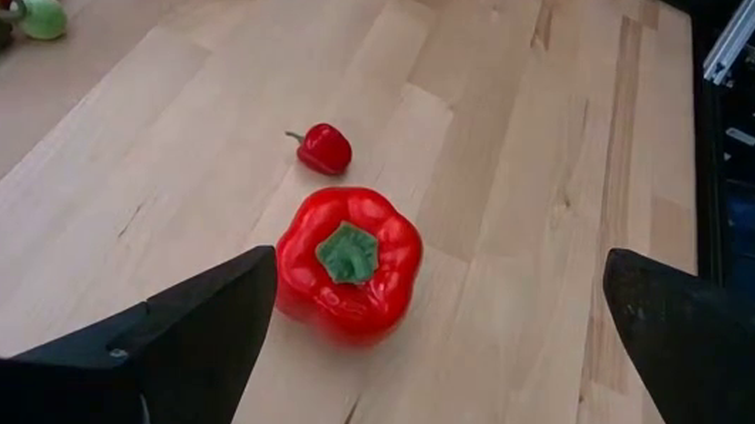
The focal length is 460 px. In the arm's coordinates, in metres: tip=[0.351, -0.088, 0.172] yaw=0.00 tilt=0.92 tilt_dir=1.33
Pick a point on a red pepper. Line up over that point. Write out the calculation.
Red pepper: at (350, 258)
Spot straight below the gripper: (316, 386)
Gap right in the image ≈ 0.000 m
Gap up in the image ≈ 0.045 m
Image right, in the arm's axes = (cos(yaw), sin(yaw)) = (cos(0.00), sin(0.00)) = (1.000, 0.000)
Image up, in the arm's axes = (-sin(yaw), cos(yaw)) = (0.000, 1.000)
Move = gap right * image right + gap up * image up = 0.000 * (1.000, 0.000) + 0.045 * (0.000, 1.000) = (0.000, 0.045) m
New position = tip + move = (0.351, -0.088) + (0.000, 0.045) = (0.351, -0.043) m
Length of the move = sqrt(0.000^2 + 0.045^2) = 0.045 m
Lined up before moving (within 0.02 m)? 0.045 >= 0.02, so no
